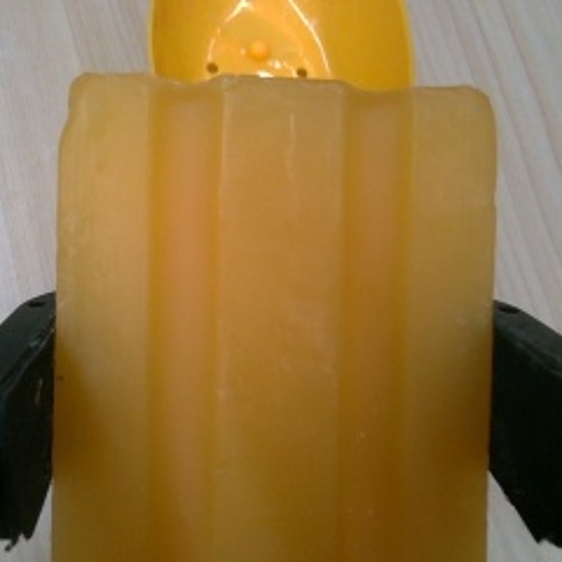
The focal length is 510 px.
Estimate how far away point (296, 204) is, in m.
0.073
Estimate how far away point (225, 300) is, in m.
0.072
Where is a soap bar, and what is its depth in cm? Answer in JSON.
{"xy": [275, 317], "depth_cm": 7.3}
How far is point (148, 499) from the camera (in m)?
0.075
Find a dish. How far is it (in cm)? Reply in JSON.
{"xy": [279, 36], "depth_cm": 17.5}
